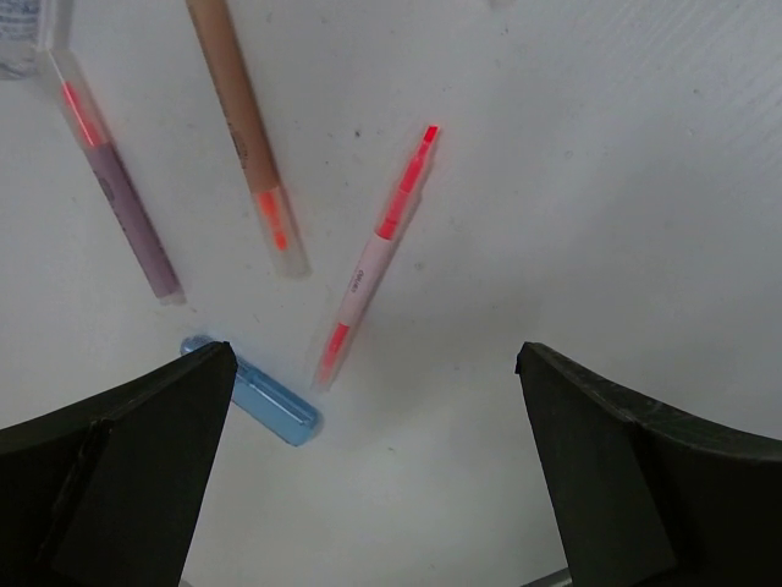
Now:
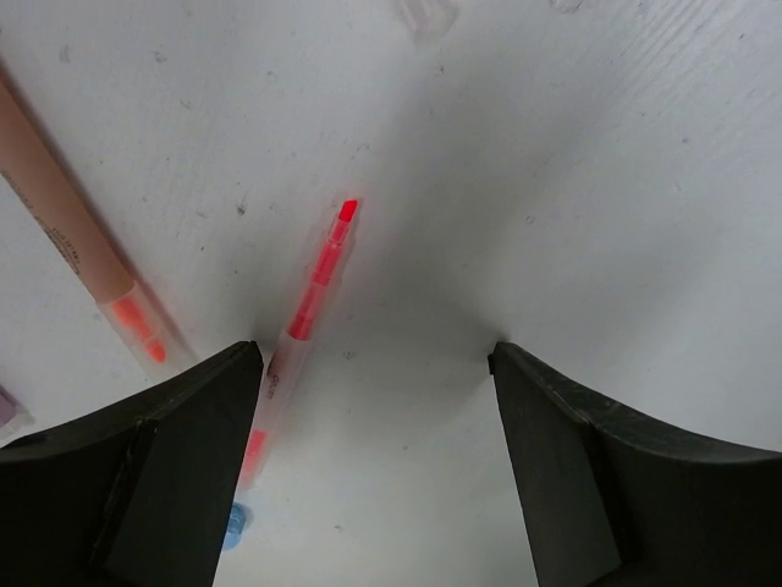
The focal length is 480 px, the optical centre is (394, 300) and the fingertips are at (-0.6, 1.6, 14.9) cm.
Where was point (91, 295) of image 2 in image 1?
[248, 187]
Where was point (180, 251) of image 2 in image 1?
[311, 163]
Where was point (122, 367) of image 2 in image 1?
[255, 258]
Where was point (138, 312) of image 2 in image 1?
[275, 206]
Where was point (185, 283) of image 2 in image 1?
[310, 189]
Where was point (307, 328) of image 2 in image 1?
[390, 229]
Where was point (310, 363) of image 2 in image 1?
[389, 267]
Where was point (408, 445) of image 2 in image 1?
[458, 364]
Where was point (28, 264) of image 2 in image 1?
[213, 166]
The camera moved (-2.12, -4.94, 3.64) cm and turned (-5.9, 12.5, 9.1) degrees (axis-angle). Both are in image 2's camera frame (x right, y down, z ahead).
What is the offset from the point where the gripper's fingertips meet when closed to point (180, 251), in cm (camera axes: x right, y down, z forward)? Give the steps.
In image 1: (311, 163)
Lens distortion: small
With the camera's turn undone = (311, 163) rotated by (5.9, -12.5, -9.1) degrees = (164, 121)
Parallax in y = 121 - 251 = -130 px
Pixels from centre = 121 - 300 = -179 px
Depth = (focal length × move down - pixels from centre × move ahead) / parallax = (480 × (-4.94) - (-179) × 3.64) / (-130) = (-2371.2 - (-651.56)) / (-130) = -1719.64 / (-130) = 13.2 cm
Right of the camera = (x - centre x) × depth / focal length = (180 - 394) × 13.2 / 480 = -5.9 cm
Down from the camera = (y - centre y) × depth / focal length = (251 - 300) × 13.2 / 480 = -1.3 cm
From the fingertips = (right, down, depth) - fingertips = (-5.9, -1.3, 13.2) - (-0.6, 1.6, 14.9) = (-5.3, -2.9, -1.7) cm
Between the fingers? no
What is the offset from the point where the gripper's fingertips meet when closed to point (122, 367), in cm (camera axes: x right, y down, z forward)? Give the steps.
In image 1: (255, 258)
Lens distortion: small
With the camera's turn undone = (255, 258) rotated by (5.9, -12.5, -9.1) degrees = (120, 235)
Parallax in y = 235 - 367 = -132 px
Pixels from centre = 235 - 300 = -65 px
Depth = (focal length × move down - pixels from centre × move ahead) / parallax = (480 × (-4.94) - (-65) × 3.64) / (-132) = (-2371.2 - (-236.6)) / (-132) = -2134.6 / (-132) = 16.2 cm
Right of the camera = (x - centre x) × depth / focal length = (122 - 394) × 16.2 / 480 = -9.2 cm
Down from the camera = (y - centre y) × depth / focal length = (367 - 300) × 16.2 / 480 = 2.3 cm
From the fingertips = (right, down, depth) - fingertips = (-9.2, 2.3, 16.2) - (-0.6, 1.6, 14.9) = (-8.6, 0.7, 1.3) cm
Between the fingers? no
